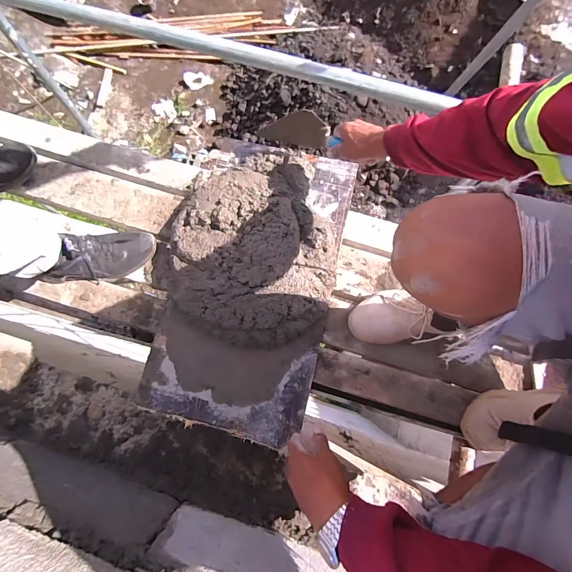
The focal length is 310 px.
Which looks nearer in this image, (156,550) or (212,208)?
(156,550)

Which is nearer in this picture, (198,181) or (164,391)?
(164,391)

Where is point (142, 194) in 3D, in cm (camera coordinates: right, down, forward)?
(-38.2, -24.4, 82.7)

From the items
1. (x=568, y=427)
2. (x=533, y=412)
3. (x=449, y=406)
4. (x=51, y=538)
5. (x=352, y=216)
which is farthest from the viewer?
(x=352, y=216)

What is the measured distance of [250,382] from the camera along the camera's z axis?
0.667 m

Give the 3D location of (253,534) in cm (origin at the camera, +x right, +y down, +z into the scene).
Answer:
(-6.7, 50.9, 63.7)

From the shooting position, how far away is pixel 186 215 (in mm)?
724

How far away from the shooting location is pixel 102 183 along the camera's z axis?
0.842 m

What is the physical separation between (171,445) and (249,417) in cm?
23.6

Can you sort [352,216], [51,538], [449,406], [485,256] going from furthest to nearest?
[352,216], [449,406], [51,538], [485,256]

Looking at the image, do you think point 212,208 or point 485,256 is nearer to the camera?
point 485,256

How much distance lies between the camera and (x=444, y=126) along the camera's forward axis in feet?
1.373

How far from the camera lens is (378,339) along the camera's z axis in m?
0.679

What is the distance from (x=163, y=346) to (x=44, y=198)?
0.545 m

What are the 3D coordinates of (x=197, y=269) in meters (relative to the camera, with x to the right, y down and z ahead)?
(-0.188, -0.036, 0.658)

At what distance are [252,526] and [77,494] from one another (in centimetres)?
35.4

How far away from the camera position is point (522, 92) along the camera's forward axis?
0.349 m

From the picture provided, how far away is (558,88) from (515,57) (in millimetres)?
1024

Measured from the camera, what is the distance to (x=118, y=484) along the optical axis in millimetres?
663

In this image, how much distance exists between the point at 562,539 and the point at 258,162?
82.0cm

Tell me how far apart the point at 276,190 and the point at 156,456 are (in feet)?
2.247

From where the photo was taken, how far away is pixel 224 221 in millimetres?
684

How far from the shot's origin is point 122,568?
45.6 cm
